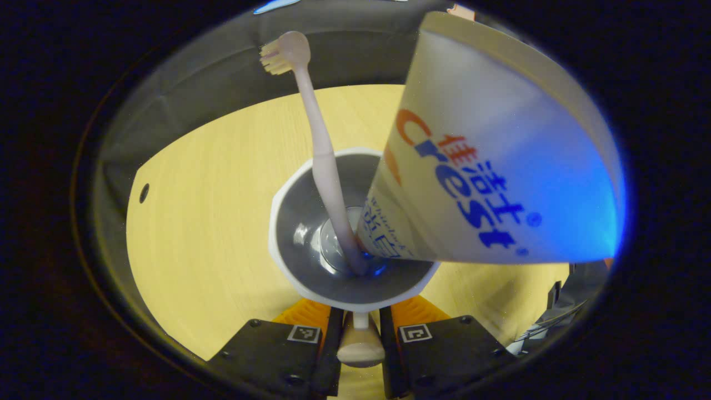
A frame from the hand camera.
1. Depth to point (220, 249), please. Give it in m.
0.18 metres
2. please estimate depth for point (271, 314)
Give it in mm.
164 millimetres
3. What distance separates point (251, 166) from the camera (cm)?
24 centimetres
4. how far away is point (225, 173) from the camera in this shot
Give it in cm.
23 centimetres
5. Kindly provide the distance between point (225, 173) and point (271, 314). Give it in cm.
25 centimetres
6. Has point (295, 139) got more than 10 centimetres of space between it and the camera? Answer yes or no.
yes
